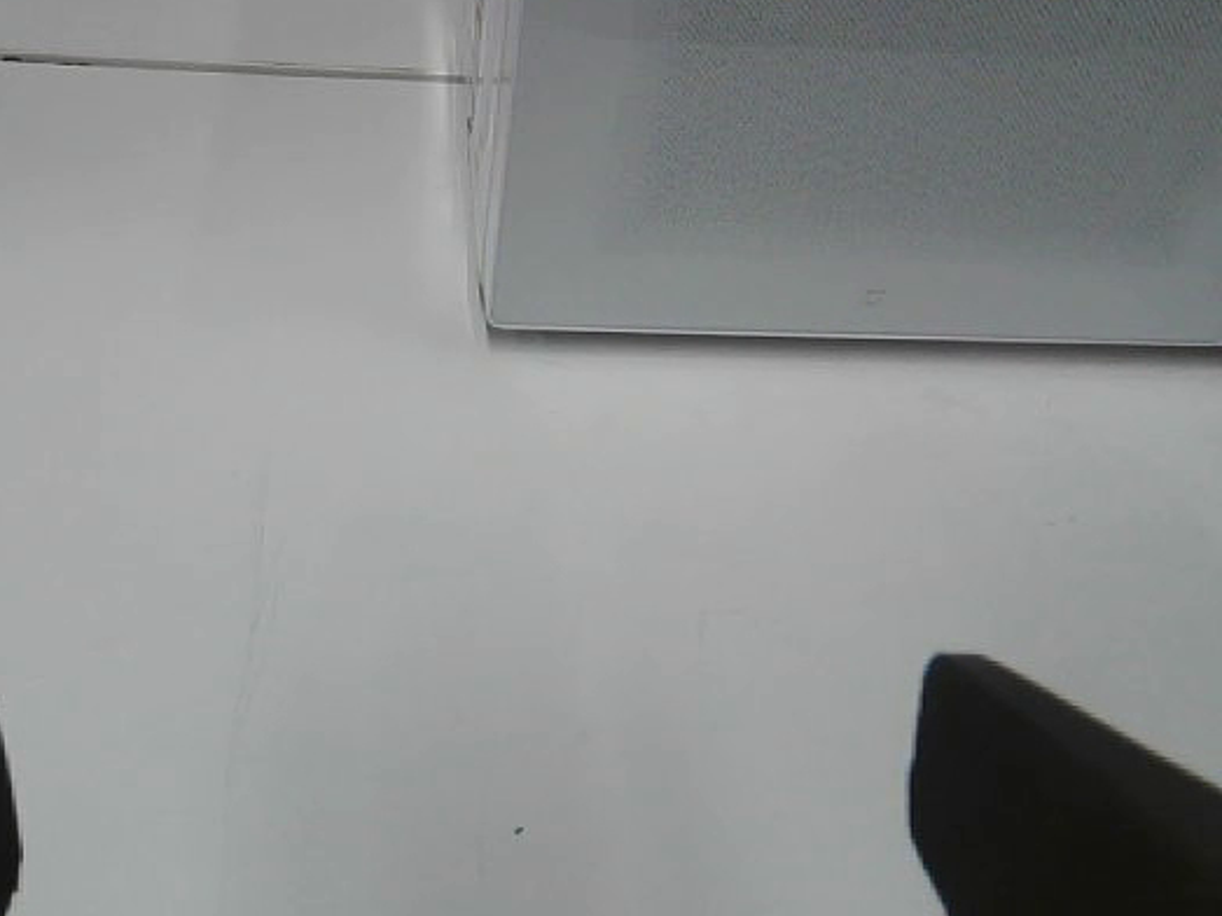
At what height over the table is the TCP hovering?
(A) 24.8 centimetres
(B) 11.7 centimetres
A
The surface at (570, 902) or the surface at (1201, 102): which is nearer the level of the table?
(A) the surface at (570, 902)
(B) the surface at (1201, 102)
A
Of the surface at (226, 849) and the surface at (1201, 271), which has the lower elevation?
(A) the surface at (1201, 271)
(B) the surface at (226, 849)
B
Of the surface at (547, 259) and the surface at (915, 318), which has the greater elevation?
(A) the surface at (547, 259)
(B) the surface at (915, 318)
A
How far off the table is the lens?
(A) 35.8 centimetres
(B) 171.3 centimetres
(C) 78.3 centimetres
A
